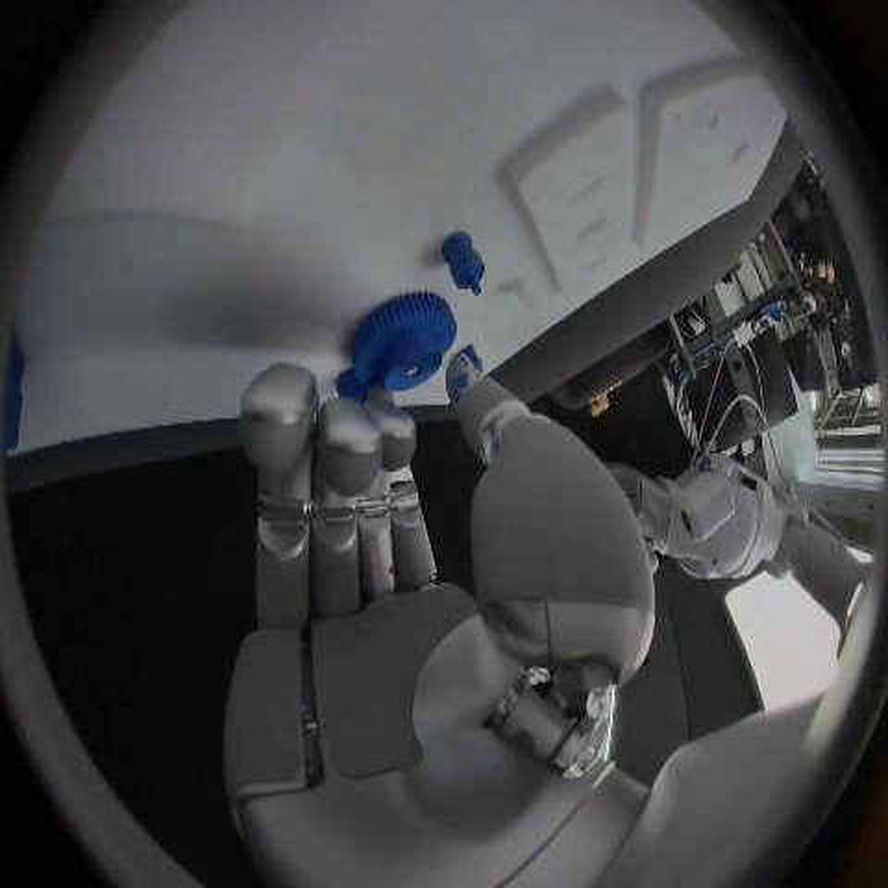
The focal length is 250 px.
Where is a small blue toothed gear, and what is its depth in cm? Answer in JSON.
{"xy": [400, 339], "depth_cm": 11.9}
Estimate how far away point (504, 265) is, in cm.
11.6
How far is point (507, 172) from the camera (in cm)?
6.5
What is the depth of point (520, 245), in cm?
10.4
